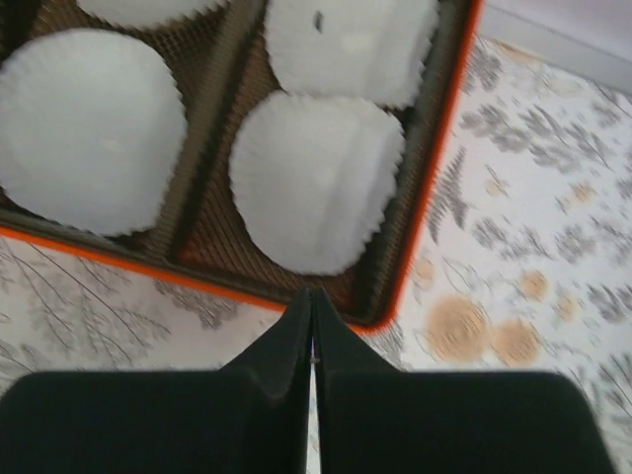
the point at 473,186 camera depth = 25.9 cm
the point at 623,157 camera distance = 27.8 cm
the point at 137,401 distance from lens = 3.2 cm
